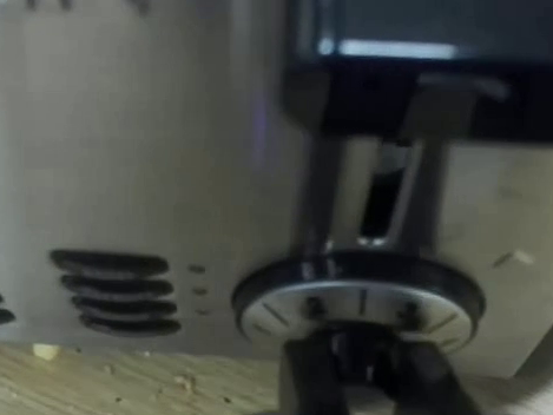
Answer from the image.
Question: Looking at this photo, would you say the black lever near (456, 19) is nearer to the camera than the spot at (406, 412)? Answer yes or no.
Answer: Yes.

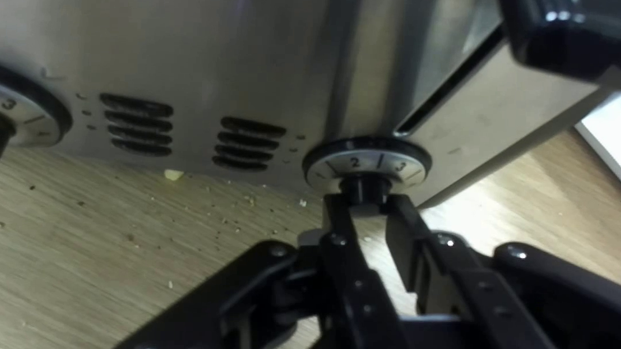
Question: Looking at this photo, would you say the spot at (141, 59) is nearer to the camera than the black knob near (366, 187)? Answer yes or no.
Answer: Yes.

